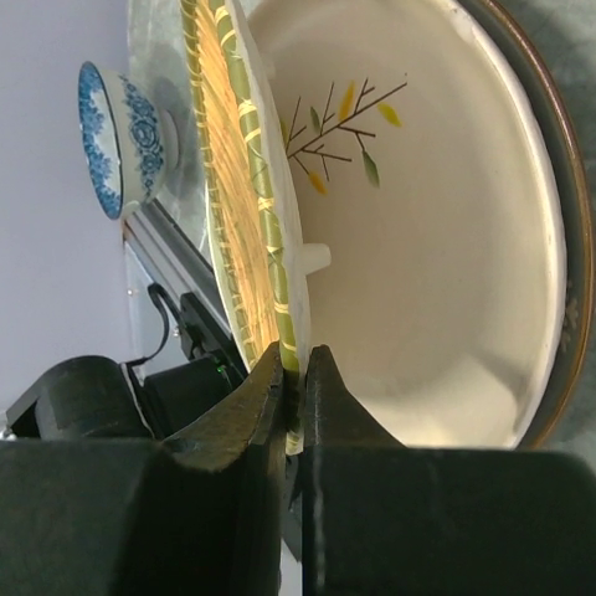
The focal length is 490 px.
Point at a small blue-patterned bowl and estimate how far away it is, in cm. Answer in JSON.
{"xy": [129, 137], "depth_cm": 34.1}
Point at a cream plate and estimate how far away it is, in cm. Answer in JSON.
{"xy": [422, 173], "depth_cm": 15.6}
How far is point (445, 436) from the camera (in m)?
0.172
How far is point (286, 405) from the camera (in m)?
0.105
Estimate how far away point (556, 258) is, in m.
0.120
